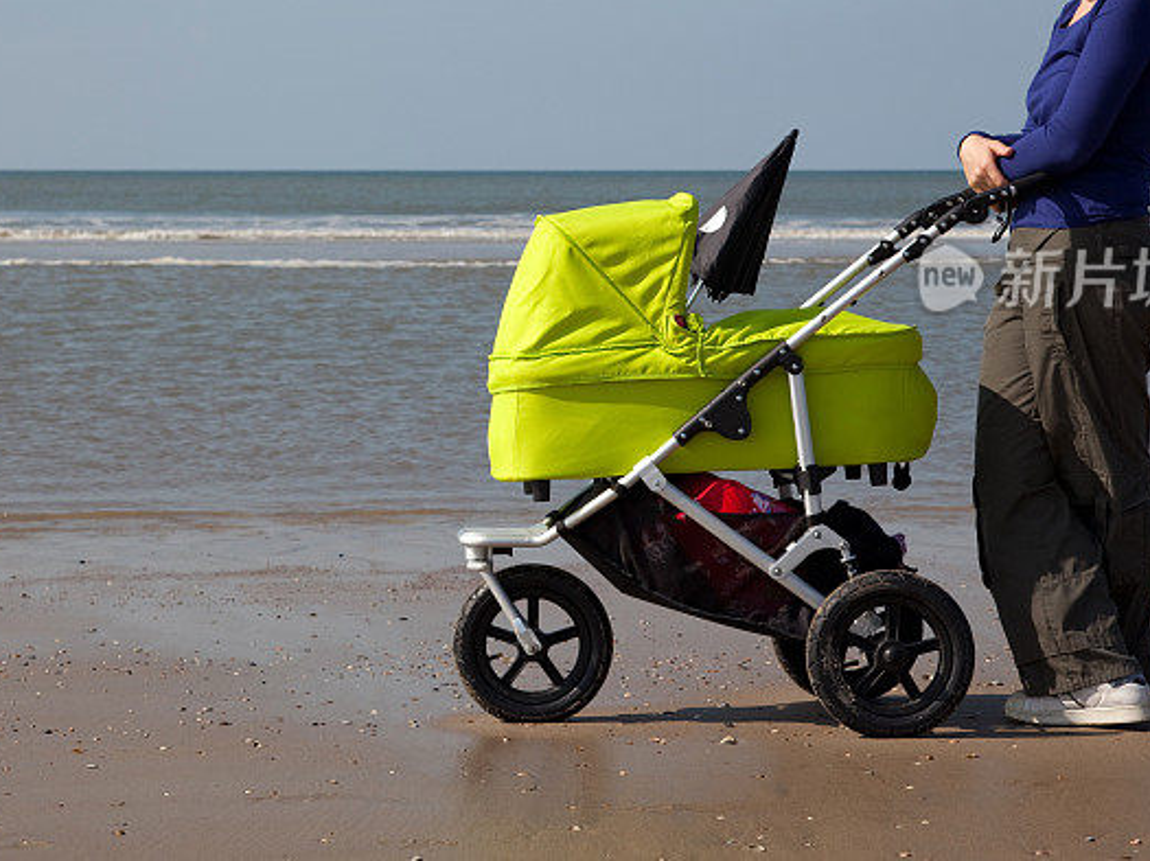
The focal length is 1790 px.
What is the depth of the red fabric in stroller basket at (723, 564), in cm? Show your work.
Edge pixels: (736, 480), (737, 614)
Real size: about 29.4 cm
Size in pixels = sqrt((737 - 736)^2 + (614 - 480)^2) = 134 px
Depth = focal length * real size / size in pixels = 1790 * 29.4 / 134 = 392.7 cm
